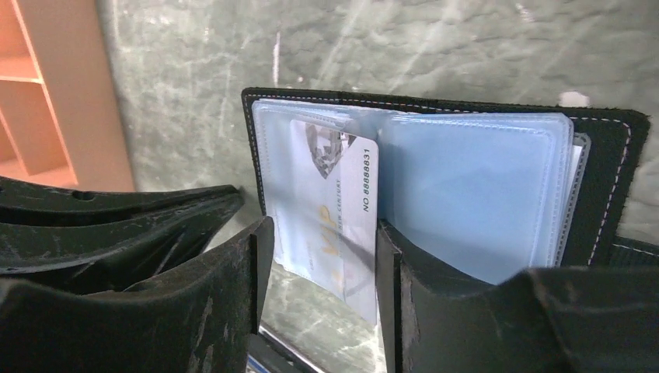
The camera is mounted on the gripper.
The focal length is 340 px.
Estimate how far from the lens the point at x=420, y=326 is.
About 0.064m.

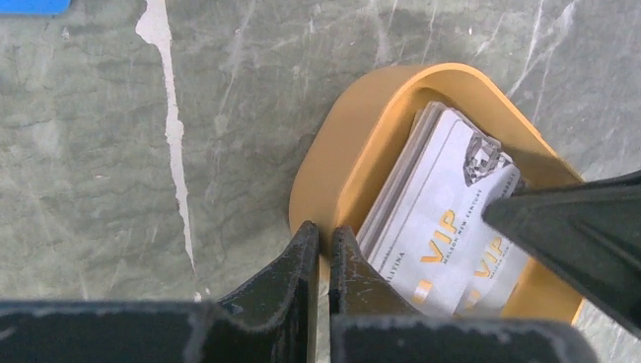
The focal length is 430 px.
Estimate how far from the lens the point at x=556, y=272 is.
About 0.181m.

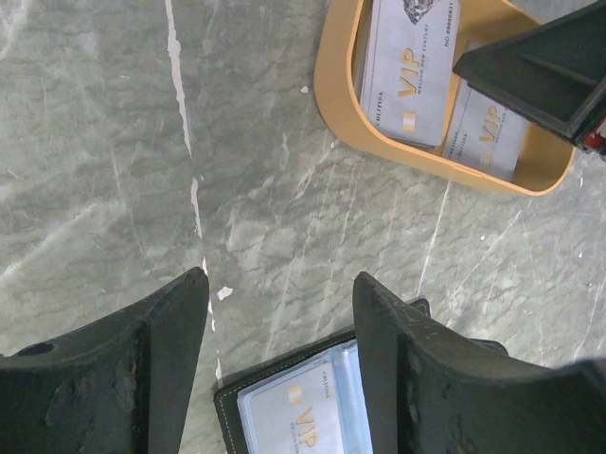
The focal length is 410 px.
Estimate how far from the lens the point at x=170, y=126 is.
About 0.200m.

